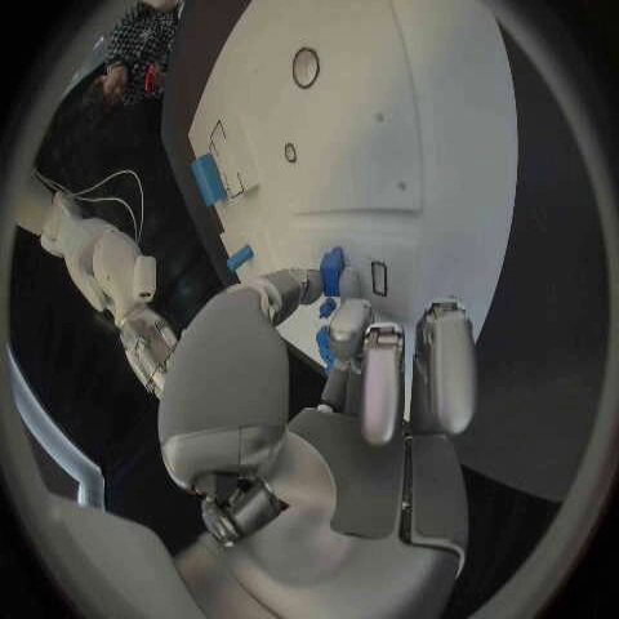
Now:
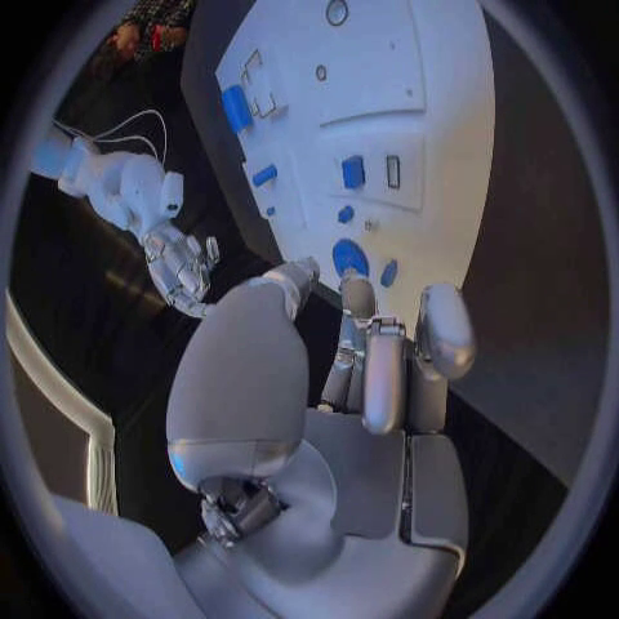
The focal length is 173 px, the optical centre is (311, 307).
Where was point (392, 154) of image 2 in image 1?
[378, 259]
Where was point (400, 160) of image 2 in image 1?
[387, 267]
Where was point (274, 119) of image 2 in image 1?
[246, 197]
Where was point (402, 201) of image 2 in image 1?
[390, 309]
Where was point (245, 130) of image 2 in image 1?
[220, 203]
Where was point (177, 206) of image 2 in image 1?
[150, 294]
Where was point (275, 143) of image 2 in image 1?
[249, 223]
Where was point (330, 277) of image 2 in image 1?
[315, 357]
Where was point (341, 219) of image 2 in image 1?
[322, 314]
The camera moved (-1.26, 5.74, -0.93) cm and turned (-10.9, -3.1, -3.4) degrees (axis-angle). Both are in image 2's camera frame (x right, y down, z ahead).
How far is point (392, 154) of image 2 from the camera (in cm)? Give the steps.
In image 1: (378, 259)
Lens distortion: too large to triangulate
Estimated depth ≈ 11.3 cm
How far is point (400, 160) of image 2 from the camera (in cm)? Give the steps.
In image 1: (387, 267)
Lens distortion: too large to triangulate
Estimated depth ≈ 11.2 cm
